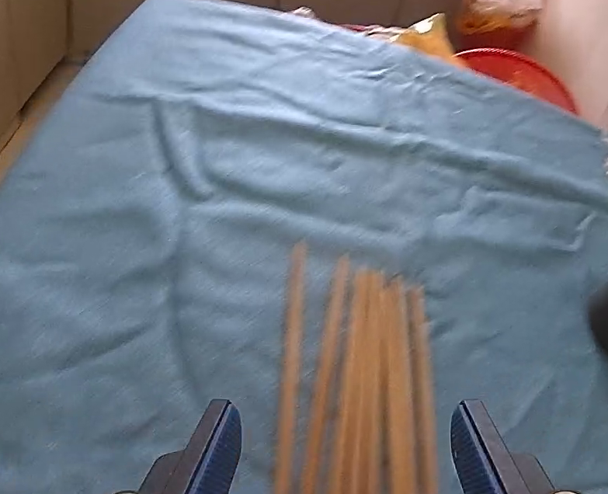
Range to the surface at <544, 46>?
1.079 m
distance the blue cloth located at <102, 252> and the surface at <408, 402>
0.203 m
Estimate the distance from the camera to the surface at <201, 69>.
0.416 m
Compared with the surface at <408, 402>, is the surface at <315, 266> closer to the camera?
No
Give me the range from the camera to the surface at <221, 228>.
0.307 m
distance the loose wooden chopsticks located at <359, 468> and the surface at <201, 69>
0.360 m
